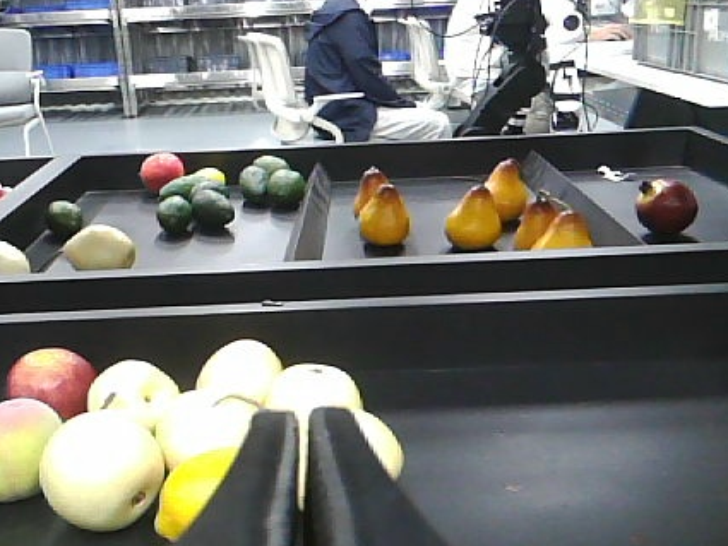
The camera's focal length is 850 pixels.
(1) For point (204, 478) and point (487, 380), whose distance to the camera is larger?
Solution: Point (487, 380) is further away.
(2) Tell me the distance from the viewpoint to point (122, 173).
Solution: Close to 62.0 inches.
(3) How far is point (391, 144) from me, looking through this camera?
Solution: 62.8 inches or so.
(4) What is the direct line distance between point (487, 380) and point (74, 252)?
Solution: Estimated: 22.0 inches.
(5) Is point (141, 498) out past 47 inches from the camera? Yes or no?
Solution: No
(6) Estimate depth: point (74, 252).
Solution: Approximately 41.9 inches.
